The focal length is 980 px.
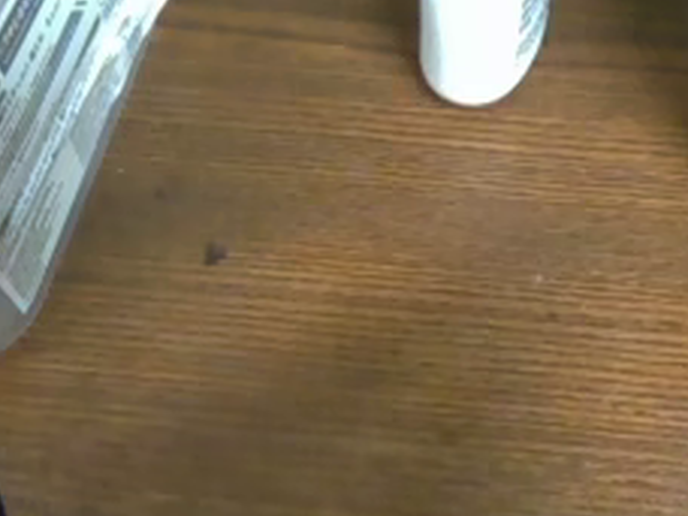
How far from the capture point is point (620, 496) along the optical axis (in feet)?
0.64

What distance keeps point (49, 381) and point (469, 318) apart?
0.294 ft

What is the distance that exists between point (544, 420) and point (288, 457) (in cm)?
5.3

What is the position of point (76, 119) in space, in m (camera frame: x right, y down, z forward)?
(-0.058, -0.031, 0.225)

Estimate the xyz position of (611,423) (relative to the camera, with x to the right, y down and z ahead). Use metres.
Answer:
(0.056, 0.035, 0.202)

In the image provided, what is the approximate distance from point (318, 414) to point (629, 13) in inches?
5.38

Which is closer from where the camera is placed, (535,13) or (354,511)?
(354,511)

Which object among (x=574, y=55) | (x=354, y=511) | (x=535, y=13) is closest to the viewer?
(x=354, y=511)

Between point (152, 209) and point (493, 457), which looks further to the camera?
point (152, 209)

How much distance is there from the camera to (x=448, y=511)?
197mm

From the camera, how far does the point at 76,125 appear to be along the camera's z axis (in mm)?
225

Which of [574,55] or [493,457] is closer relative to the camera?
[493,457]

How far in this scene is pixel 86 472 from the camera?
0.21 meters

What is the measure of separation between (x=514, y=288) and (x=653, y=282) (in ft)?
0.10

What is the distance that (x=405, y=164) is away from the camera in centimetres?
23.8

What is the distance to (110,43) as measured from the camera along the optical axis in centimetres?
23.5

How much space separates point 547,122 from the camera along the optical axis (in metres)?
0.24

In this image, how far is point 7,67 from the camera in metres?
0.19

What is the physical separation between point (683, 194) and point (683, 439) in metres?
0.06

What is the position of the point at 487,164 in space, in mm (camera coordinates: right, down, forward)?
(35, -23, 236)

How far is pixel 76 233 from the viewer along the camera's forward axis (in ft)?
0.78

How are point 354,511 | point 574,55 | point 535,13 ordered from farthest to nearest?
point 574,55 > point 535,13 > point 354,511

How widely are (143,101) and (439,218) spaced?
83 mm
